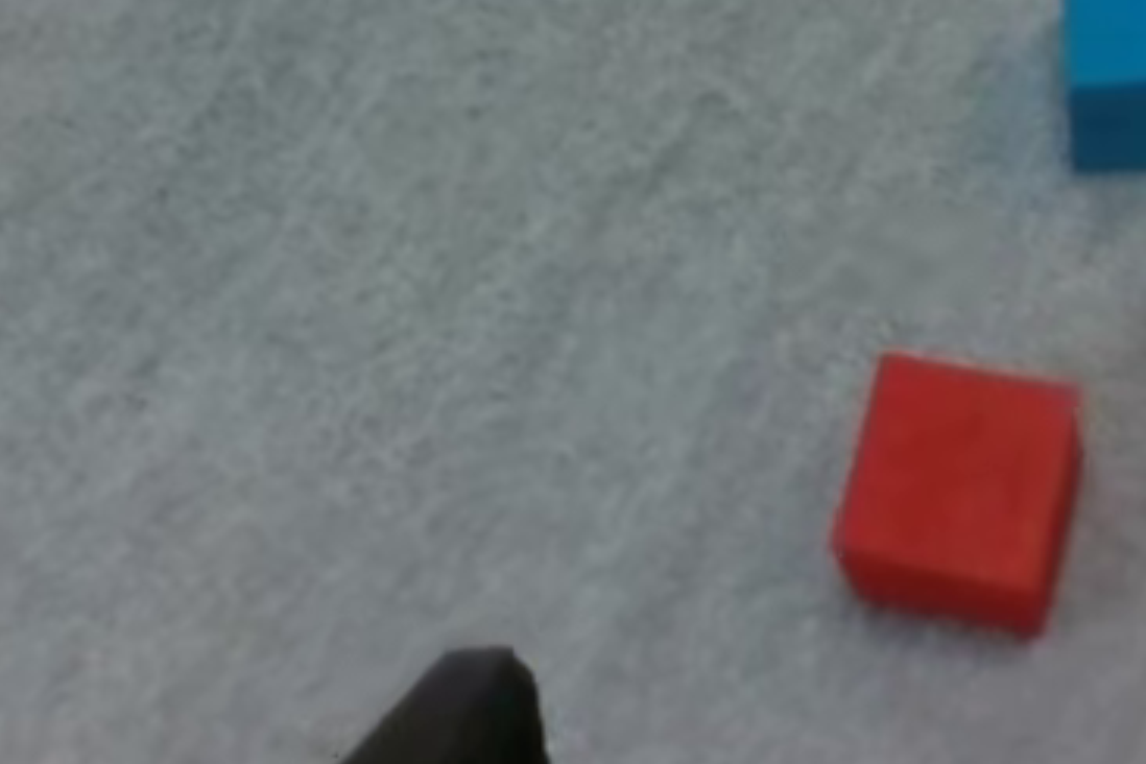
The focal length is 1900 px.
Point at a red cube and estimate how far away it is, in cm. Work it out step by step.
Location: (959, 493)
Opposite edges: (932, 611), (984, 370)
Apparent size = sqrt((984 - 932)**2 + (611 - 370)**2) = 247 px
Real size ~ 4.8 cm
Distance from the camera = focal length * real size / apparent size = 1900 * 4.8 / 247 = 36.9 cm
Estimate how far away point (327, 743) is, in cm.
39.2
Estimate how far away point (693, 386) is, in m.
0.41
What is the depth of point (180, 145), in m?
0.46
